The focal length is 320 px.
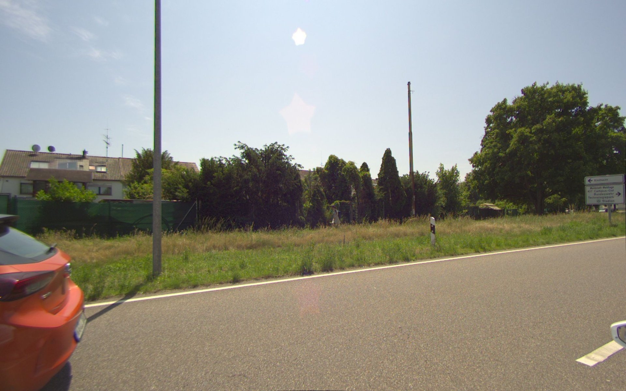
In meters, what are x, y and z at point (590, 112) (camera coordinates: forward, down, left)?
(35.48, -9.03, -30.41)

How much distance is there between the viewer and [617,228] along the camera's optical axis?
16078 millimetres

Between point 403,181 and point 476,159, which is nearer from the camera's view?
point 403,181

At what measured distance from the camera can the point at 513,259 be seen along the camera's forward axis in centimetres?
815

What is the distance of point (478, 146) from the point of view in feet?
141

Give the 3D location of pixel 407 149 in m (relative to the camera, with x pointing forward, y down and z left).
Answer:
(24.09, -3.48, -6.89)

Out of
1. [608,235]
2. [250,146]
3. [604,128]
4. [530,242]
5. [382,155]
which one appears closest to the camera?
[530,242]

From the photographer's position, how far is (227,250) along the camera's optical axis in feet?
30.2

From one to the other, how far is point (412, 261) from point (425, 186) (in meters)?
17.9

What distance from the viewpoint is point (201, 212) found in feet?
53.8

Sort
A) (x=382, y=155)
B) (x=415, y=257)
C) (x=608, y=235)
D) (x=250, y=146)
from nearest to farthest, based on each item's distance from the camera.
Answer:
(x=415, y=257) < (x=608, y=235) < (x=250, y=146) < (x=382, y=155)

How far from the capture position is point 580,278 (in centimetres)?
616

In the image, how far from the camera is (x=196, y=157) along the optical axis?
1659 cm

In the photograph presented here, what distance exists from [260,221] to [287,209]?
2.06m

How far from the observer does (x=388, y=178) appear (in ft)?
74.4

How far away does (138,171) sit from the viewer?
29.3 metres

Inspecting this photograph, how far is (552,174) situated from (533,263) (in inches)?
1325

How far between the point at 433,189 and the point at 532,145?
647 inches

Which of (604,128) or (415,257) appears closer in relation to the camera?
(415,257)

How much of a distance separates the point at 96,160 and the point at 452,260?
2062 inches

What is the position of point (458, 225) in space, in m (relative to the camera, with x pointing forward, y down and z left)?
(15.60, 1.31, -6.94)

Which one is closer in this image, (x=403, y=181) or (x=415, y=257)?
(x=415, y=257)

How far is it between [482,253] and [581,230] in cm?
841
